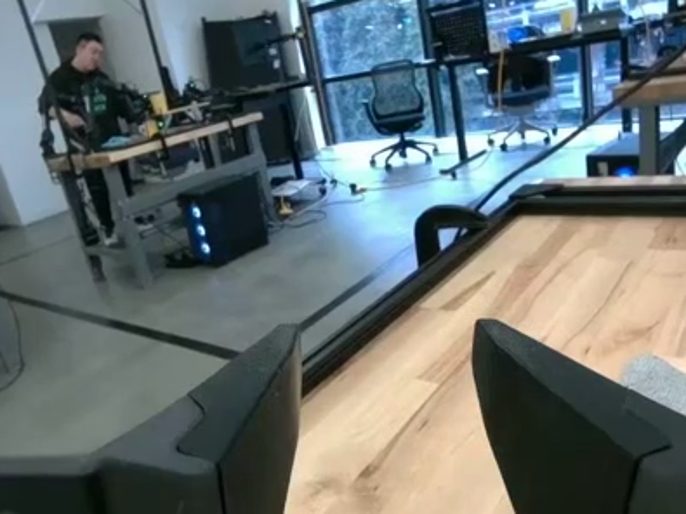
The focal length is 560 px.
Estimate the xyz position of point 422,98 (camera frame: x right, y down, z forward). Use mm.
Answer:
(613, -1228, 4339)

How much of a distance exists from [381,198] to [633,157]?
1864 millimetres

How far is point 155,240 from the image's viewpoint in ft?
11.29

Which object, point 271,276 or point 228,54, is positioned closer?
point 271,276

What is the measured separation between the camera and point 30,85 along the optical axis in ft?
14.50

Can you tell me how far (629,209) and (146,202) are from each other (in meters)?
2.71

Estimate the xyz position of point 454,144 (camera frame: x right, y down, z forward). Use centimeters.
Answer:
(91.1, -92.3, 463.7)

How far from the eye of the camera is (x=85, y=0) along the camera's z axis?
3600 millimetres

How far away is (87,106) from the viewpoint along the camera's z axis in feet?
9.60

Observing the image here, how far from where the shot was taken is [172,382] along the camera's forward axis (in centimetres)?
200.5

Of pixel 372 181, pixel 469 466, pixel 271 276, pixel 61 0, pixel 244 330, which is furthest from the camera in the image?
pixel 372 181

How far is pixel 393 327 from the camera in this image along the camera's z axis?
549mm

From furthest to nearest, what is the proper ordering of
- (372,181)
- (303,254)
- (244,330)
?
(372,181), (303,254), (244,330)

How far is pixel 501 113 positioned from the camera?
4036 millimetres

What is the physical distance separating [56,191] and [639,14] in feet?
14.82

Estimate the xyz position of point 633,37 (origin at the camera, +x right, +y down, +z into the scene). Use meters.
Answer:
(1.703, -1.292, 3.295)

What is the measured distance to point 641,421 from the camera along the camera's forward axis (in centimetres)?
6.6

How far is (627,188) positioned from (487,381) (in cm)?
75.2

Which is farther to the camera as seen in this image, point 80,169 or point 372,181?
point 372,181

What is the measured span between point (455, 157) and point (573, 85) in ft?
3.23

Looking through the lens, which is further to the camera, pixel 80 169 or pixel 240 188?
pixel 240 188

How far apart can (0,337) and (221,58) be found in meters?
2.40

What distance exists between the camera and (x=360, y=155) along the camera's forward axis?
5.00 metres
